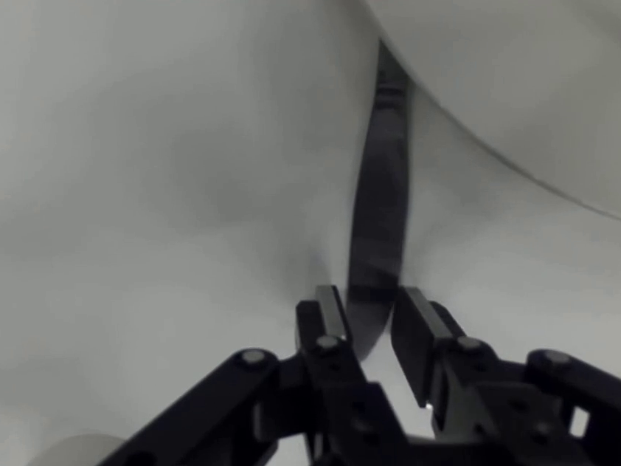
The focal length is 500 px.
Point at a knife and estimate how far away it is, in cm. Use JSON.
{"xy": [380, 193], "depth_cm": 15.6}
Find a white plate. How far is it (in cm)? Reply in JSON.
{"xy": [571, 179], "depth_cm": 12.8}
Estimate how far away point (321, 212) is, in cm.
16.2
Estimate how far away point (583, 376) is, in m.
0.112
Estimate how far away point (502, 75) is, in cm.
12.6
